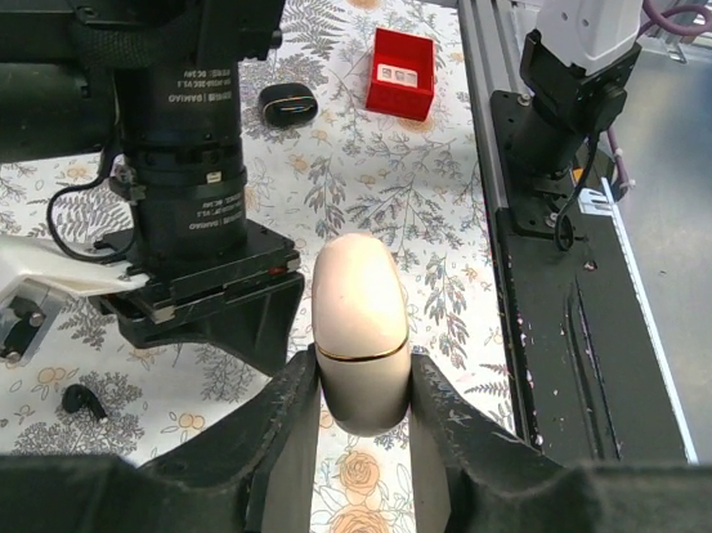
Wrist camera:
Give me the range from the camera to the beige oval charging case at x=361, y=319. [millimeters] About 124 mm from the camera.
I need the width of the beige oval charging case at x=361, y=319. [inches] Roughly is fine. Close to 1 in.
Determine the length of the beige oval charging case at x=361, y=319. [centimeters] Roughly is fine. Looks like 5 cm.
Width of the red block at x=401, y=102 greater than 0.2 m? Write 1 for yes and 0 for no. 0
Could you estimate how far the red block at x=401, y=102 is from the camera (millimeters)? 556 mm or so.
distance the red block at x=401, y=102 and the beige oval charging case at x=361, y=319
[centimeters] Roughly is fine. ~48 cm
